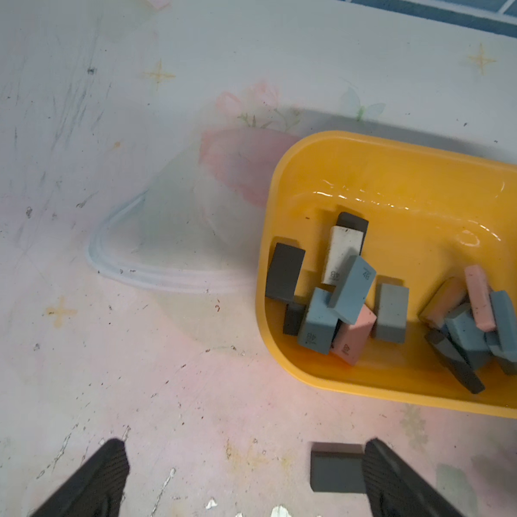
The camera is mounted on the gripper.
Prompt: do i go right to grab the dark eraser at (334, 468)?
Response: yes

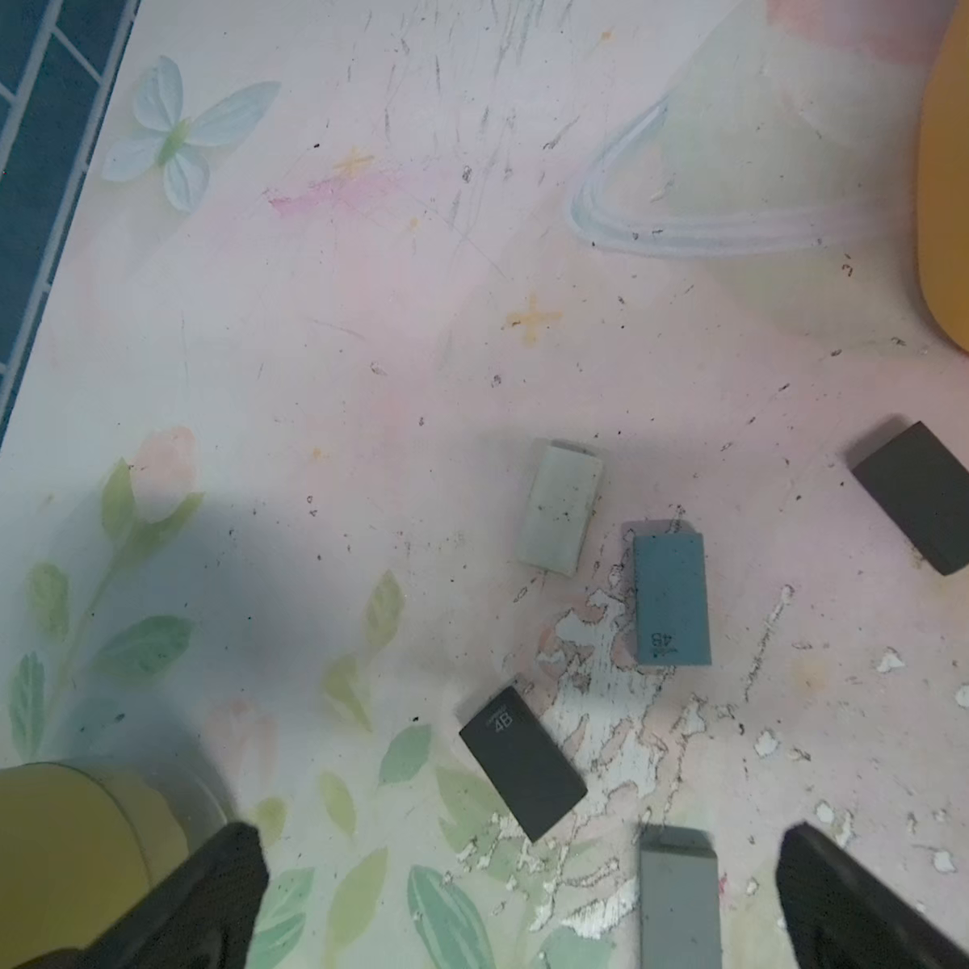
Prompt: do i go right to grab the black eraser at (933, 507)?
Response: yes

